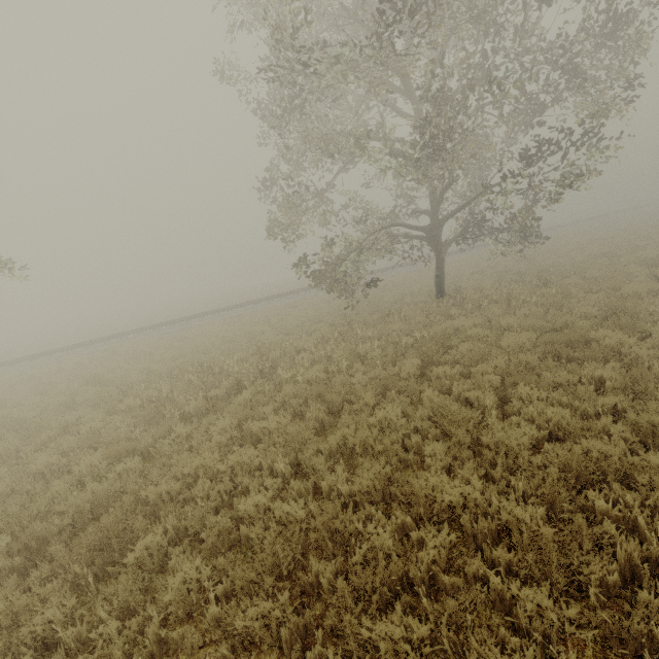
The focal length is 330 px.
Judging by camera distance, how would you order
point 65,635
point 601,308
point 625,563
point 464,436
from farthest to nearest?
1. point 601,308
2. point 464,436
3. point 65,635
4. point 625,563

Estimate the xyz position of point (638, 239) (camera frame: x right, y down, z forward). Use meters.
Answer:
(18.80, -5.47, 20.02)

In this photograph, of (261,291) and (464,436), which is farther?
(261,291)

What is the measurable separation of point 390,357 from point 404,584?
645cm

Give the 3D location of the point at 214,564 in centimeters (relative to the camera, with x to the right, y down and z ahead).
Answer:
(-143, 294, 411)

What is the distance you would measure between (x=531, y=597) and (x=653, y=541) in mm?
1764

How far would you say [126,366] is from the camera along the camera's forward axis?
16047 mm

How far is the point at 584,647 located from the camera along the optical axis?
286 cm

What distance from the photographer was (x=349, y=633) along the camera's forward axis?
302 cm

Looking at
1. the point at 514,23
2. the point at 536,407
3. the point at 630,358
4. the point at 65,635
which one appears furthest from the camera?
the point at 514,23

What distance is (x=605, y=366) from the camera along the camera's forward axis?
664 centimetres

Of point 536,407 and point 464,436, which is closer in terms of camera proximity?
point 464,436

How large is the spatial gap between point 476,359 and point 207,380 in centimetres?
779

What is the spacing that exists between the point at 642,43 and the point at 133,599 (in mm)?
18663

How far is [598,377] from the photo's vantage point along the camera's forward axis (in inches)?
255

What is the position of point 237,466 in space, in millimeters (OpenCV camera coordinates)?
(-1598, 2384, 5715)

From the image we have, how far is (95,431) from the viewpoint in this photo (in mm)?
8695

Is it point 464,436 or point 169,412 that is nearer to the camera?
point 464,436

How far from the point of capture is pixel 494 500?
376 cm

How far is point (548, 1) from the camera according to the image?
9.05m

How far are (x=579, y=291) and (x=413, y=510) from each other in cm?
1193

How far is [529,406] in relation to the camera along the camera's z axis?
5699mm
